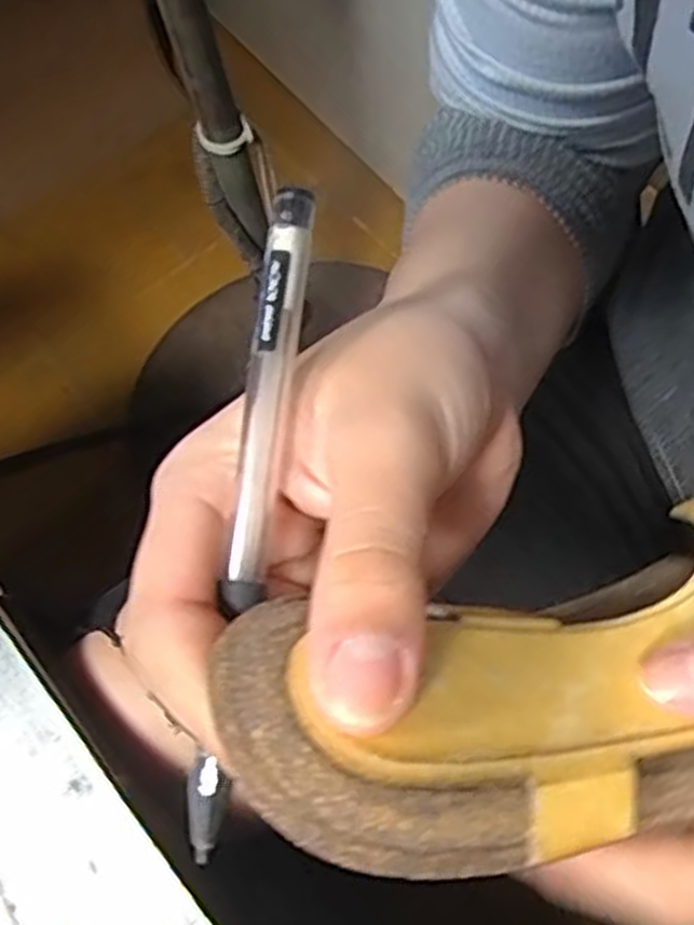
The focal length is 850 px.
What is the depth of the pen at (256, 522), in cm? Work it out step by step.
Edges: (299, 188), (200, 864)
Physical size across the line of sight ~ 13.7 cm
Size in the image = sqrt((299 - 200)**2 + (864 - 188)**2) = 683 px
Distance from the camera = focal length * physical size / size in the image = 850 * 13.7 / 683 = 17.0 cm
